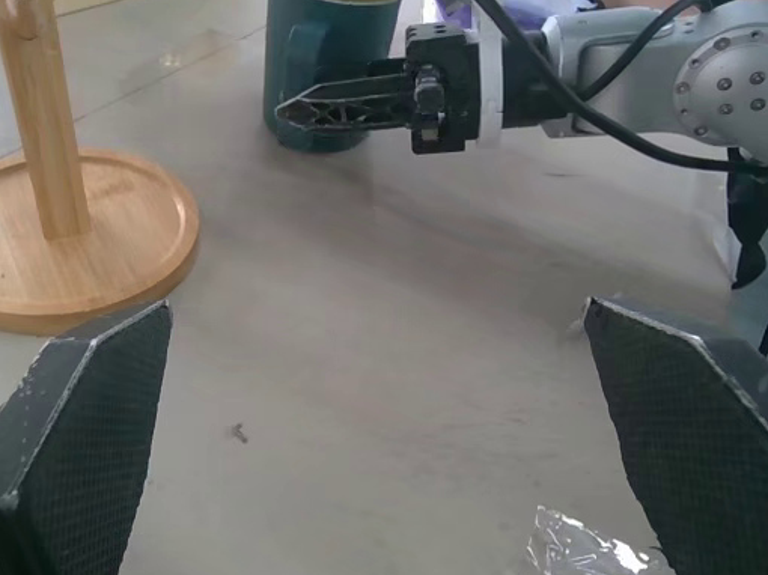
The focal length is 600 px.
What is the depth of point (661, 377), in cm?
7.9
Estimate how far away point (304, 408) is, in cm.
21.9
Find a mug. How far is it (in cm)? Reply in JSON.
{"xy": [333, 9], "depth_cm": 29.4}
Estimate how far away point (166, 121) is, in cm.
36.0
